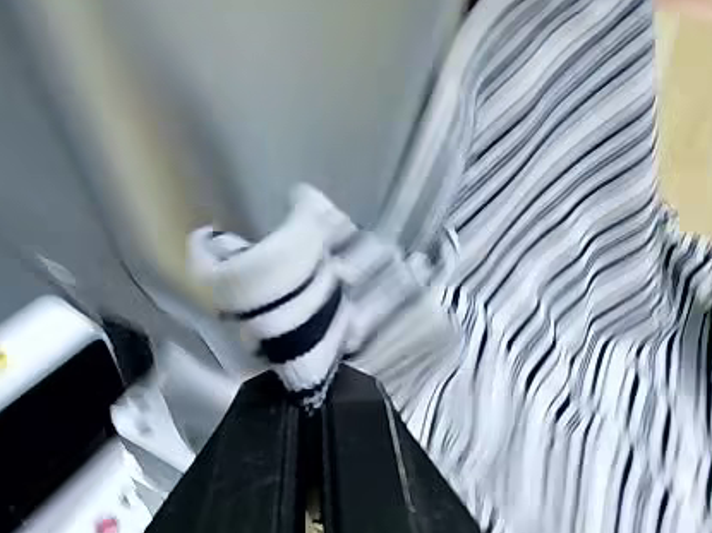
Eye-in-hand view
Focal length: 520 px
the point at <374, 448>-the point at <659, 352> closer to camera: The point at <374, 448>.
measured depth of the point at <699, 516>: 21 centimetres.
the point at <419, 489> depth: 6 centimetres.
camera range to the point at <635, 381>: 24 centimetres.
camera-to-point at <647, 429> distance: 22 centimetres.
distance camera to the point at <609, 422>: 22 centimetres.
